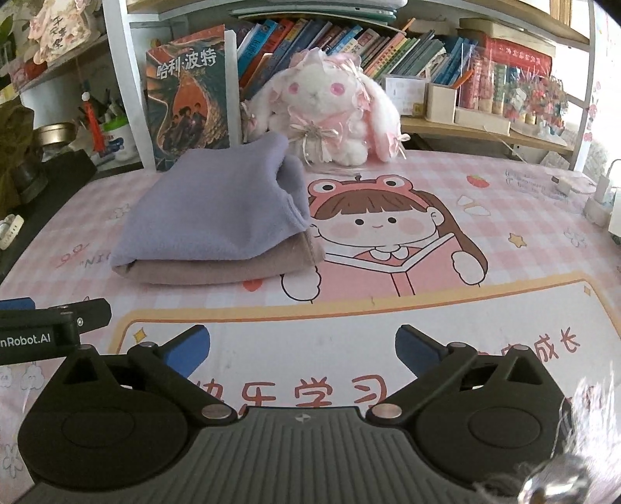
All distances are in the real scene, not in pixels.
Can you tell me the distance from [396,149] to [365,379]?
332 millimetres

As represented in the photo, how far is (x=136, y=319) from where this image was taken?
0.751 ft

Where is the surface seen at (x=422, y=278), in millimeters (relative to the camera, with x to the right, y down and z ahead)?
(108, 18, 239)

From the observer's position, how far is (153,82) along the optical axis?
382 millimetres

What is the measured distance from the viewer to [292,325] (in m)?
0.22

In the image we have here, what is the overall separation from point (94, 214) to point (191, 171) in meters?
0.23

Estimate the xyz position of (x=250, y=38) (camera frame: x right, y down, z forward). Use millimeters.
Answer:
(-90, -392, 404)

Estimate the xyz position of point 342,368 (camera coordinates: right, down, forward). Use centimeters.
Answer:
(2.9, 7.5, 18.7)

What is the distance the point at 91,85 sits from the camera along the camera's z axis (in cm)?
59.0

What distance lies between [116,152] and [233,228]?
0.51 metres

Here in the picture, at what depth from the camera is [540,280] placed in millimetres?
220

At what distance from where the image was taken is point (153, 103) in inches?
15.78

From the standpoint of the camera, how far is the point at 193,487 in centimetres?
3.4

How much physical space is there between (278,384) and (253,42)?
531mm

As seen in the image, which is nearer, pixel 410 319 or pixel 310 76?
pixel 410 319

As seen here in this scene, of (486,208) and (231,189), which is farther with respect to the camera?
(486,208)

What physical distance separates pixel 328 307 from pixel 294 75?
315 millimetres

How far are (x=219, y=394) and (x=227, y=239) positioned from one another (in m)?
0.12

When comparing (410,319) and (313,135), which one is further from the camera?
(313,135)

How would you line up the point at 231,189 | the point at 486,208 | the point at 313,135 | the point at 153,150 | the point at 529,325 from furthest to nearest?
the point at 153,150 → the point at 313,135 → the point at 486,208 → the point at 231,189 → the point at 529,325

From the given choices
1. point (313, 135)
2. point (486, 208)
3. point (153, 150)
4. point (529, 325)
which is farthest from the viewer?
point (153, 150)

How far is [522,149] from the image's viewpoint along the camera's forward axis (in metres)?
0.65

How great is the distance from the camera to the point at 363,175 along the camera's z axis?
0.38 m
